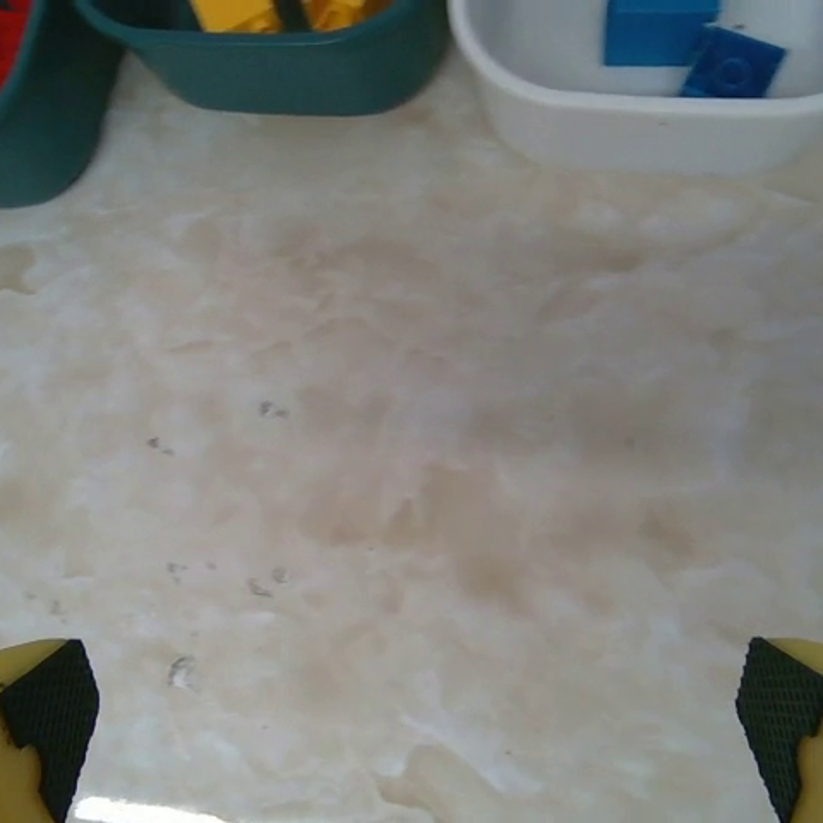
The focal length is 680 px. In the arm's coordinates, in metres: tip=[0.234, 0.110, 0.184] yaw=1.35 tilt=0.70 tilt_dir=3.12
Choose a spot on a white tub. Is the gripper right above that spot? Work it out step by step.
White tub: pixel (564, 110)
Going straight down, the gripper lands at: (490, 613)
Offset right in the picture ≈ 0.035 m
Offset up in the picture ≈ 0.173 m
Picture right, in the arm's axes = (cos(yaw), sin(yaw)) = (cos(1.35), sin(1.35)) = (0.219, 0.976)
Picture up, in the arm's axes = (-sin(yaw), cos(yaw)) = (-0.976, 0.219)
Move = offset right × picture right + offset up × picture up = 0.035 × (0.219, 0.976) + 0.173 × (-0.976, 0.219) = (-0.161, 0.072) m
Goal = tip + move = (0.234, 0.110) + (-0.161, 0.072) = (0.073, 0.182) m
Distance to move = √((-0.161)² + 0.072²) = 0.176 m
Lined up (within 0.02 m)? 0.176 ≥ 0.02, so no
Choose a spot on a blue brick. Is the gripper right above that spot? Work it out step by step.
Blue brick: pixel (648, 33)
Going straight down, the gripper lands at: (490, 613)
Offset right in the picture ≈ 0.075 m
Offset up in the picture ≈ 0.233 m
Picture right, in the arm's axes = (cos(yaw), sin(yaw)) = (cos(1.35), sin(1.35)) = (0.219, 0.976)
Picture up, in the arm's axes = (-sin(yaw), cos(yaw)) = (-0.976, 0.219)
Move = offset right × picture right + offset up × picture up = 0.075 × (0.219, 0.976) + 0.233 × (-0.976, 0.219) = (-0.211, 0.124) m
Goal = tip + move = (0.234, 0.110) + (-0.211, 0.124) = (0.023, 0.234) m
Distance to move = √((-0.211)² + 0.124²) = 0.245 m
Lined up (within 0.02 m)? 0.245 ≥ 0.02, so no
